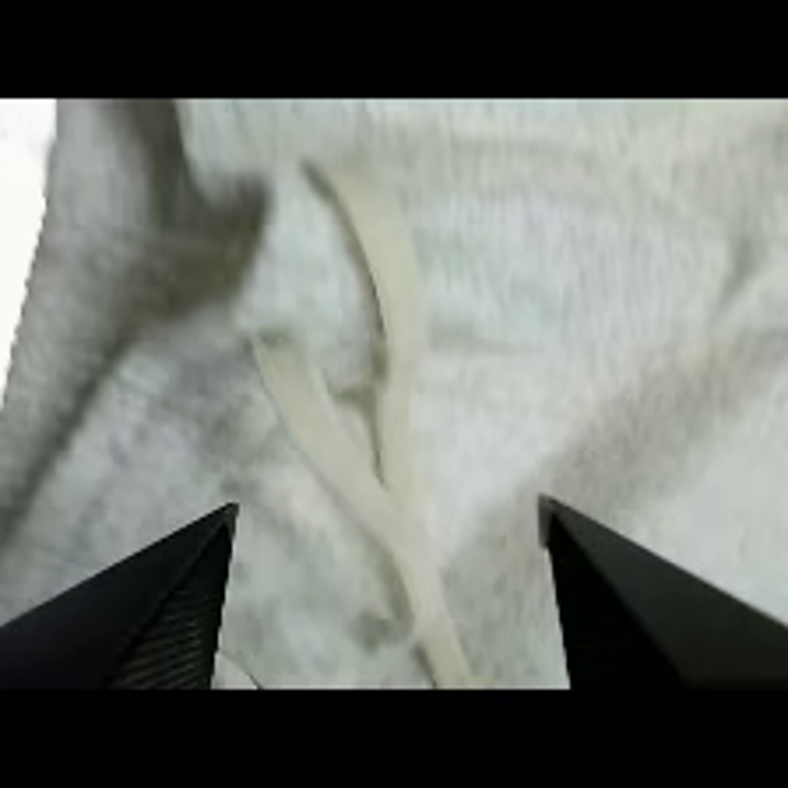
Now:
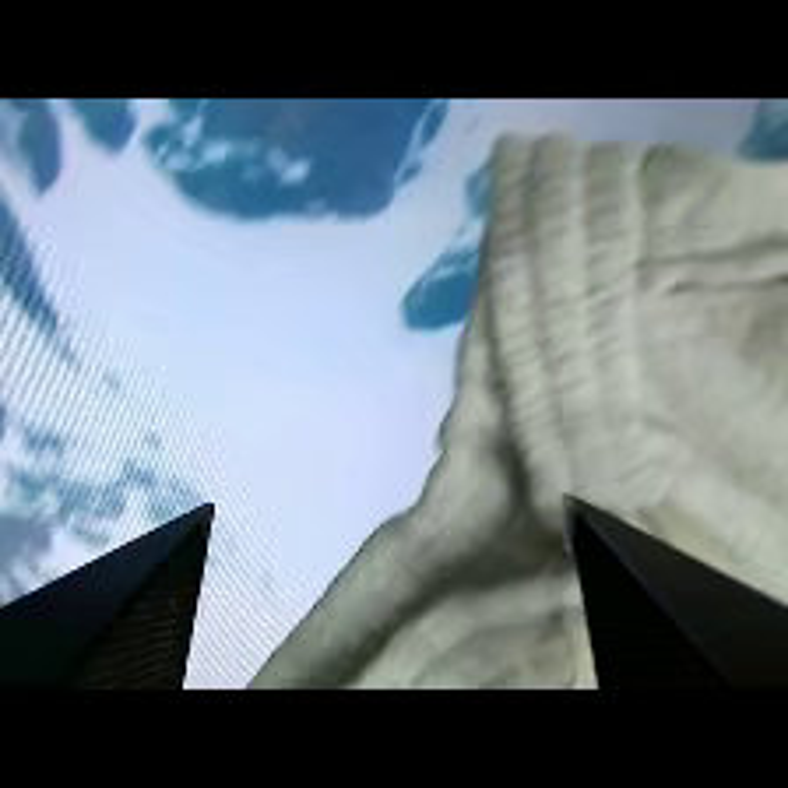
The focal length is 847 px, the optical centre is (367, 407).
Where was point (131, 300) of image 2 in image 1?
out of view
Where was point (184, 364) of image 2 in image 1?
out of view
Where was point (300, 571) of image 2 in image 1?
out of view
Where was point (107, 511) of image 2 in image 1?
out of view
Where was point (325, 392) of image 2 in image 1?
out of view
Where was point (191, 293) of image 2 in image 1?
out of view
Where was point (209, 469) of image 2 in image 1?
out of view
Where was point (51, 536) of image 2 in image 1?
out of view
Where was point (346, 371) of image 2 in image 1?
out of view
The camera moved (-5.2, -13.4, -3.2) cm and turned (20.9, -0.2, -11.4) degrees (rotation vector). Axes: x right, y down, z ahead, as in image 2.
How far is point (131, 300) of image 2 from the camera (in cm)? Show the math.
In image 1: out of view, so can't triangulate
Depth ≈ 28.7 cm
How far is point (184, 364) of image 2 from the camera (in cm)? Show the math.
In image 1: out of view, so can't triangulate
Depth ≈ 29.0 cm
